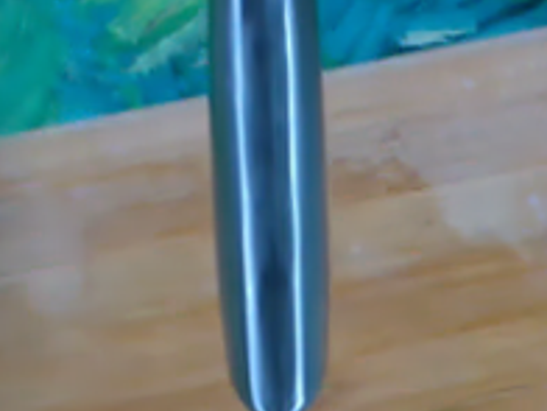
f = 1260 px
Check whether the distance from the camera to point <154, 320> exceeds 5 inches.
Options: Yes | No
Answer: Yes
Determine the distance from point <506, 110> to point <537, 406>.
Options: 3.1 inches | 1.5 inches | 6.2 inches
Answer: 3.1 inches
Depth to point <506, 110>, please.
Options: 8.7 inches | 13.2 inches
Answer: 13.2 inches
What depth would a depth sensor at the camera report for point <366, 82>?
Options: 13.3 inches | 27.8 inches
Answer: 13.3 inches
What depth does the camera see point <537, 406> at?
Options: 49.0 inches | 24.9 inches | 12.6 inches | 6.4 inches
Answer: 12.6 inches
